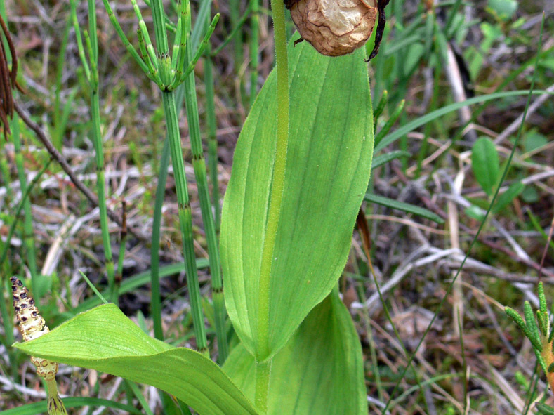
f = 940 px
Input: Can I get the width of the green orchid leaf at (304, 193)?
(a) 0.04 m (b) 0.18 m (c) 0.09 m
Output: a
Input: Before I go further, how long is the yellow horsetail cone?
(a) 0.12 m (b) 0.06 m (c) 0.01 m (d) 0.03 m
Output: d
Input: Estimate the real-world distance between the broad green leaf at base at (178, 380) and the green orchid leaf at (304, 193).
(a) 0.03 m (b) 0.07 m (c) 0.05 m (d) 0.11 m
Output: b
